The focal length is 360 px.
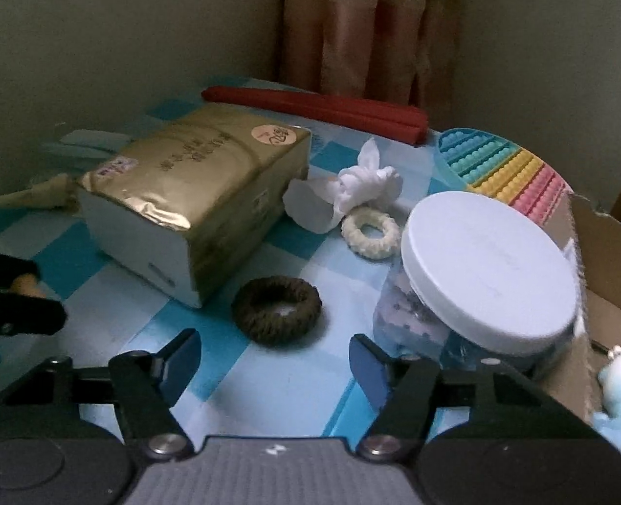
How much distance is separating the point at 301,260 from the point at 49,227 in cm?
19.3

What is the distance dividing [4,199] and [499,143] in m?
0.549

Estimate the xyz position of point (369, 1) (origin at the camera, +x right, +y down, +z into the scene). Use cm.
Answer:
(9.1, -34.8, 41.6)

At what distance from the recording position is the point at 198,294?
18.3 centimetres

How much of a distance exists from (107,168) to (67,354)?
0.108 meters

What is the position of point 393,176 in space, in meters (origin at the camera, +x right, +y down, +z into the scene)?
(0.062, -0.055, 0.259)

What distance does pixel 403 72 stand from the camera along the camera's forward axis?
22.04 inches

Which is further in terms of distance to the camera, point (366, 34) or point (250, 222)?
point (366, 34)

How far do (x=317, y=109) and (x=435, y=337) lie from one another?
318 mm

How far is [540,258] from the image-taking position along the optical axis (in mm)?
159

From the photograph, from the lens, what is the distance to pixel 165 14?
33.5cm

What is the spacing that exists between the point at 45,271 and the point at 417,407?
23.5 cm

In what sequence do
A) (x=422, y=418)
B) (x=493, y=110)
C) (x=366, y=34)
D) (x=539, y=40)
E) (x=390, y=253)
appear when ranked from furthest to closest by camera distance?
(x=493, y=110) > (x=539, y=40) > (x=366, y=34) > (x=390, y=253) > (x=422, y=418)

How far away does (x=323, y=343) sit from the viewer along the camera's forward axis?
0.632 feet

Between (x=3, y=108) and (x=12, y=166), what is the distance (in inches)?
2.26

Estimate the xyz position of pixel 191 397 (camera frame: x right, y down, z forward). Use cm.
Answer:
(-5.6, 7.0, 15.8)

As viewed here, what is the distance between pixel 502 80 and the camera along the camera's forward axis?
0.857 meters

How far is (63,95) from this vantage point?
0.268m

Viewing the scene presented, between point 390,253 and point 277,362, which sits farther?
point 390,253

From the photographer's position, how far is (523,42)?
755mm

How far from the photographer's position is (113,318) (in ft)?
0.596

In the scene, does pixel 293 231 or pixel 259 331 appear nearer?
pixel 259 331

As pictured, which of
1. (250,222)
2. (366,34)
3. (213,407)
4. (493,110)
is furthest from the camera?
(493,110)
